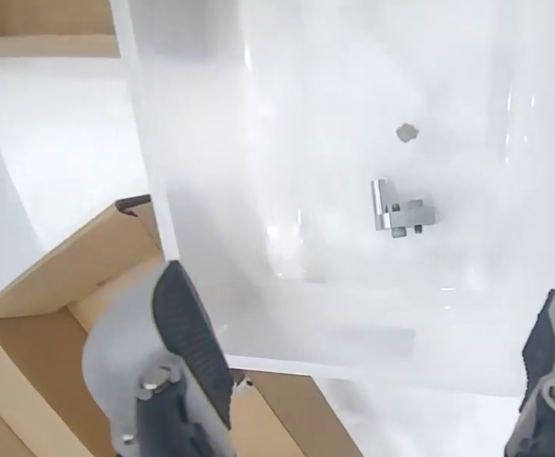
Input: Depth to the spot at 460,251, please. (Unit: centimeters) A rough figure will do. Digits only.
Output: 23
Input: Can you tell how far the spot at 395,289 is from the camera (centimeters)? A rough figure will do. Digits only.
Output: 26
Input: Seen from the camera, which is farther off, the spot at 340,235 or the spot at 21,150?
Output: spot at 21,150
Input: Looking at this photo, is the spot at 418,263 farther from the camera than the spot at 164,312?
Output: Yes.
